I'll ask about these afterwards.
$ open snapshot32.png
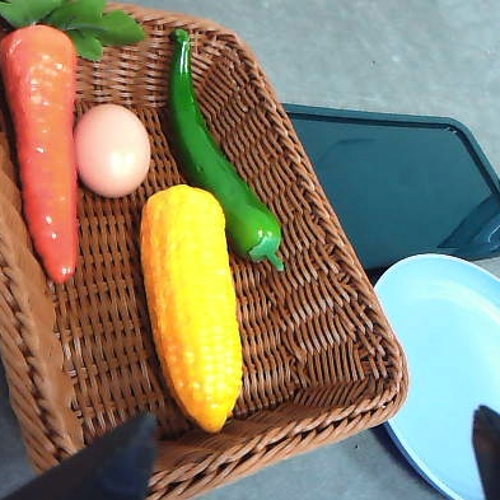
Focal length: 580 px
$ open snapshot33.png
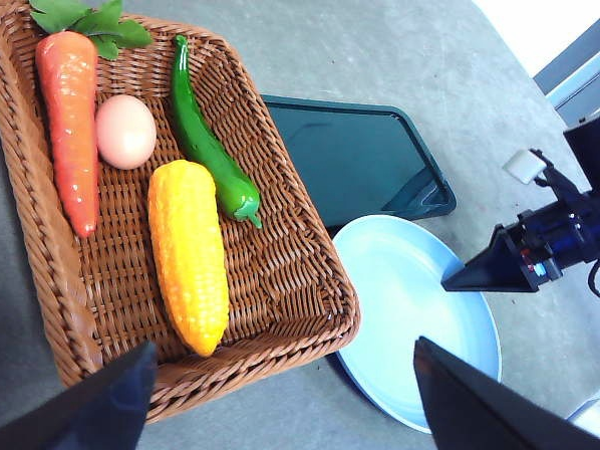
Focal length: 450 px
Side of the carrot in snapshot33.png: left.
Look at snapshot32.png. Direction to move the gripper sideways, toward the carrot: left.
